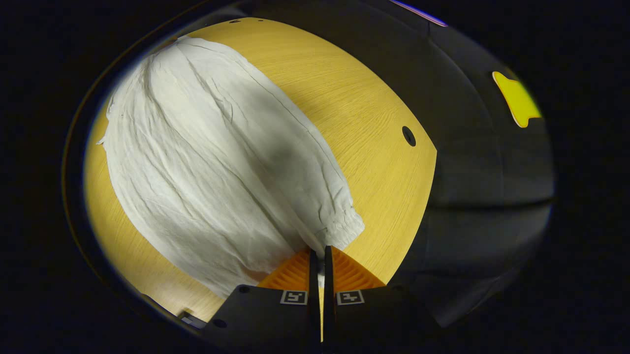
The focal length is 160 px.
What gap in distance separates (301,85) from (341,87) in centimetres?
7.9

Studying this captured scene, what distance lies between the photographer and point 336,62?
0.762 feet

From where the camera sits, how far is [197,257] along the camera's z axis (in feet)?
0.278

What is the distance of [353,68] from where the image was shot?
25.6 cm

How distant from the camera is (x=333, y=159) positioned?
160 mm

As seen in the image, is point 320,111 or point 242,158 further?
point 320,111

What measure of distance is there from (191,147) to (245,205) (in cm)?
7.4

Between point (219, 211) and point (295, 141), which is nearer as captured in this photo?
point (219, 211)

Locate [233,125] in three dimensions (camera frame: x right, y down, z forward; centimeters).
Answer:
(-7.3, -5.6, 11.7)

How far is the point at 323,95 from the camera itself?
192 millimetres

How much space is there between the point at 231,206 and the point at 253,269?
63 millimetres

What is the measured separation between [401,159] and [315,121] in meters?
0.178

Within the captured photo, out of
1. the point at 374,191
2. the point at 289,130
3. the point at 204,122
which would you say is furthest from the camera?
the point at 374,191

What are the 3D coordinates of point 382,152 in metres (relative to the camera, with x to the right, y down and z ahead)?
(0.104, -0.051, 0.228)

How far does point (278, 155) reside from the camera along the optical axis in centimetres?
13.5

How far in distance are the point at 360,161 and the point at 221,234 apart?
0.596 feet

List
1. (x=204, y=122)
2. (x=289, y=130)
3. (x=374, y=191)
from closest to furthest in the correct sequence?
1. (x=204, y=122)
2. (x=289, y=130)
3. (x=374, y=191)

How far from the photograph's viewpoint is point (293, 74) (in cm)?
17.5

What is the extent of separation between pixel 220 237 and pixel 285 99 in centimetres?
16.4

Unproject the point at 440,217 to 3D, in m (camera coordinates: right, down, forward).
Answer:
(0.424, 0.139, 0.399)

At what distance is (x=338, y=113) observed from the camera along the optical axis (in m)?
0.198

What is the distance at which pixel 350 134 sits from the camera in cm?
20.0

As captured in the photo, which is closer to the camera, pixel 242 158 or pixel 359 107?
pixel 242 158
